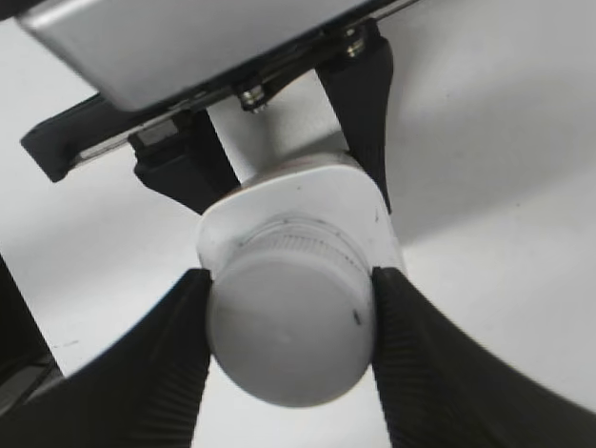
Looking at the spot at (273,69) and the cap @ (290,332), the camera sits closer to the cap @ (290,332).
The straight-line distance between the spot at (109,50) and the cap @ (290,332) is 2.3 inches.
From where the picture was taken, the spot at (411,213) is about 8.5 inches away.
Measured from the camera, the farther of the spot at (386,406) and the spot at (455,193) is the spot at (455,193).
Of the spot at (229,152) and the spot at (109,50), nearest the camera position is the spot at (109,50).
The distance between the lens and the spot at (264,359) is 3.7 inches.
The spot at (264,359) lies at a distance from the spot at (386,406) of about 1.3 inches.
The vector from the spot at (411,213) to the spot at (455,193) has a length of 0.8 inches.
